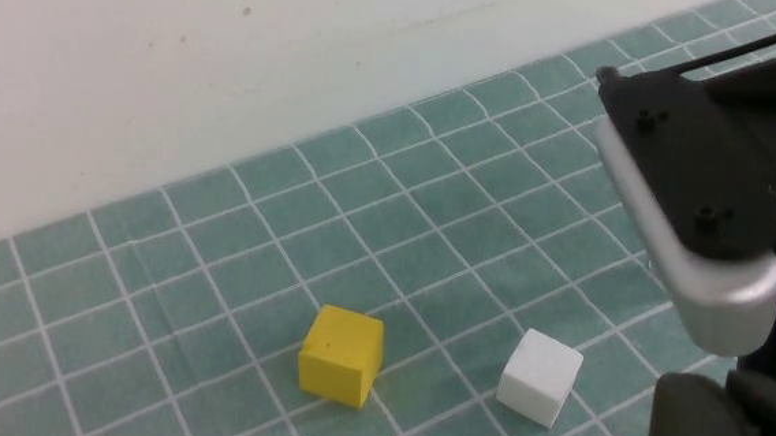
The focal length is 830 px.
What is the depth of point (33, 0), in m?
0.453
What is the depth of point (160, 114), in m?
0.542
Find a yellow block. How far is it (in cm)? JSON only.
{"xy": [340, 354], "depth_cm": 43.2}
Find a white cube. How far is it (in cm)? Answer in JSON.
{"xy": [541, 368], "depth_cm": 43.6}
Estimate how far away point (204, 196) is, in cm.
57.1
